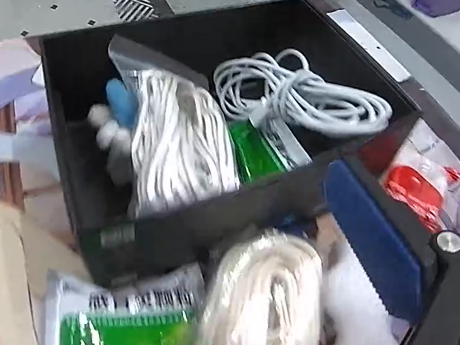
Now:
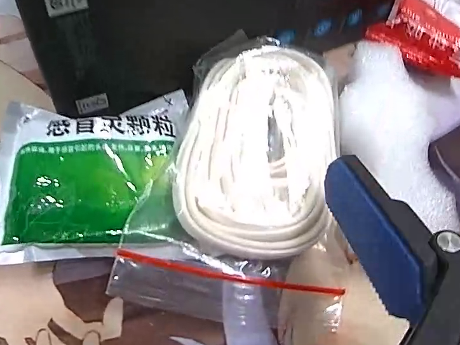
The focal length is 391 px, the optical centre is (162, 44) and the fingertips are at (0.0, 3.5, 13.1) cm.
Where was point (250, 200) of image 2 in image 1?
out of view
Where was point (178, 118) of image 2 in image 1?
[195, 288]
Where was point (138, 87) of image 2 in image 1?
[162, 263]
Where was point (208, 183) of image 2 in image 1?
out of view
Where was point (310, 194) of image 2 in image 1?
out of view
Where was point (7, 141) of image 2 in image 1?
[50, 305]
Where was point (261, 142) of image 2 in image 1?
[263, 321]
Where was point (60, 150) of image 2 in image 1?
[101, 323]
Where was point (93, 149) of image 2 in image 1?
[129, 323]
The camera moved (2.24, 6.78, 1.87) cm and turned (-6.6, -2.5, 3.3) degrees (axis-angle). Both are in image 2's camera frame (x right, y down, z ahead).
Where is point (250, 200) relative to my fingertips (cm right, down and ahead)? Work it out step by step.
Same point in image 1: out of view, so can't triangulate
Depth: about 11.2 cm
Right of the camera: about 2.7 cm
Down from the camera: about 4.8 cm
Offset = (right, down, depth) - fingertips = (2.7, 4.8, 11.2) - (0.0, 3.5, 13.1) = (2.7, 1.3, -1.9) cm
Is that point where the fingertips would close? maybe
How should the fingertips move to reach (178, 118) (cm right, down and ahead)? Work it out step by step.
Same point in image 1: (195, 288)
Lens distortion: too large to triangulate
Depth: about 14.9 cm
Right of the camera = (x - centre x) * depth / focal length = (178 - 162) * 14.9 / 391 = 0.6 cm
Down from the camera = (y - centre y) * depth / focal length = (118 - 44) * 14.9 / 391 = 2.8 cm
Offset = (right, down, depth) - fingertips = (0.6, 2.8, 14.9) - (0.0, 3.5, 13.1) = (0.6, -0.7, 1.8) cm
Is that point where the fingertips would close? no
